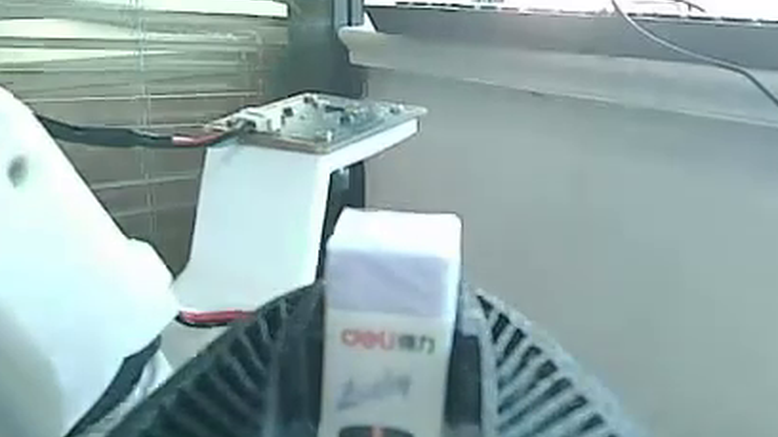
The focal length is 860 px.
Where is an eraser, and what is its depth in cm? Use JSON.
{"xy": [389, 413], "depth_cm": 11.8}
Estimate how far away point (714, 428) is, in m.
0.554
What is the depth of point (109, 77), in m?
0.716
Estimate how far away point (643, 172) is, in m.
0.578
